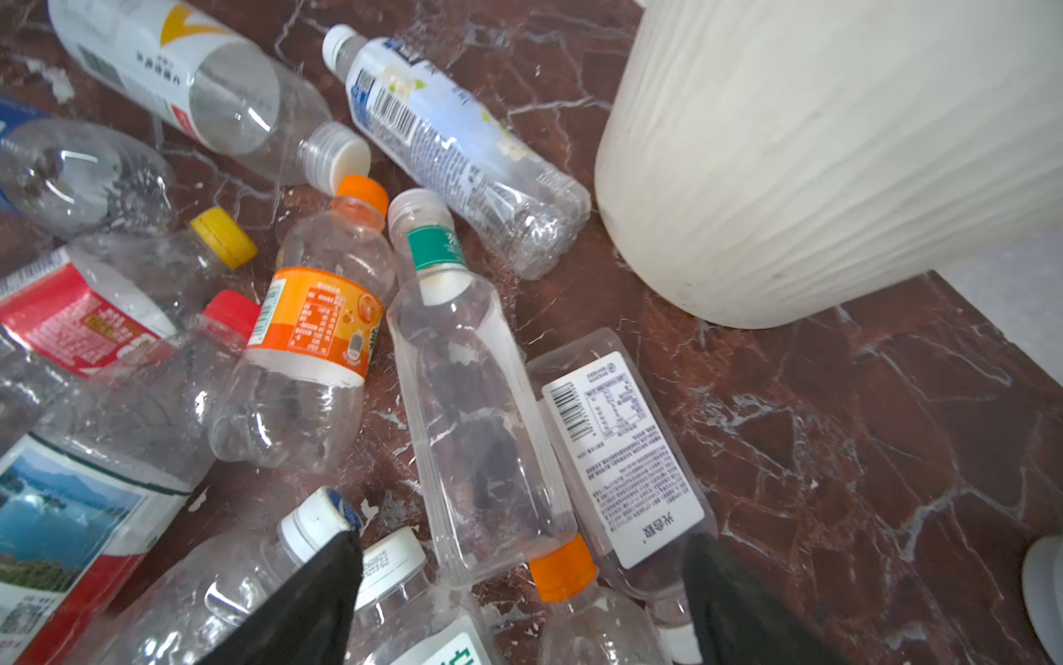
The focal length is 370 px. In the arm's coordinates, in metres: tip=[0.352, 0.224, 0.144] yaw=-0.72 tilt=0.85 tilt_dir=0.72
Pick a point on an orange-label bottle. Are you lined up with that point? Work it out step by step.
Orange-label bottle: at (319, 317)
Going straight down, the gripper lands at: (490, 527)
Offset right in the image ~ -0.084 m
Offset up in the image ~ 0.087 m
Image right, in the arm's axes = (cos(yaw), sin(yaw)) = (cos(-0.72), sin(-0.72)) = (0.752, -0.659)
Image up, in the arm's axes = (-sin(yaw), cos(yaw)) = (0.659, 0.752)
Move = offset right * image right + offset up * image up = -0.084 * (0.752, -0.659) + 0.087 * (0.659, 0.752) = (-0.006, 0.121) m
Target = tip + move = (0.352, 0.224) + (-0.006, 0.121) = (0.346, 0.345) m
Distance to move = sqrt((-0.006)**2 + 0.121**2) = 0.121 m
Lined up (within 0.02 m)? 0.121 >= 0.02, so no
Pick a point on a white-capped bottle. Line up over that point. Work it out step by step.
White-capped bottle: at (156, 49)
Going straight down, the gripper lands at: (490, 527)
Offset right in the image ~ -0.193 m
Offset up in the image ~ 0.232 m
Image right, in the arm's axes = (cos(yaw), sin(yaw)) = (cos(-0.72), sin(-0.72)) = (0.752, -0.659)
Image up, in the arm's axes = (-sin(yaw), cos(yaw)) = (0.659, 0.752)
Move = offset right * image right + offset up * image up = -0.193 * (0.752, -0.659) + 0.232 * (0.659, 0.752) = (0.008, 0.302) m
Target = tip + move = (0.352, 0.224) + (0.008, 0.302) = (0.360, 0.526) m
Distance to move = sqrt(0.008**2 + 0.302**2) = 0.302 m
Lined up before the move (within 0.02 m)? 0.302 >= 0.02, so no
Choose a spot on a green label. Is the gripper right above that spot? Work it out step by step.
Green label: at (433, 241)
Going straight down, the gripper lands at: (490, 527)
Offset right in the image ~ -0.034 m
Offset up in the image ~ 0.140 m
Image right, in the arm's axes = (cos(yaw), sin(yaw)) = (cos(-0.72), sin(-0.72)) = (0.752, -0.659)
Image up, in the arm's axes = (-sin(yaw), cos(yaw)) = (0.659, 0.752)
Move = offset right * image right + offset up * image up = -0.034 * (0.752, -0.659) + 0.140 * (0.659, 0.752) = (0.067, 0.128) m
Target = tip + move = (0.352, 0.224) + (0.067, 0.128) = (0.419, 0.352) m
Distance to move = sqrt(0.067**2 + 0.128**2) = 0.144 m
Lined up (within 0.02 m)? 0.144 >= 0.02, so no
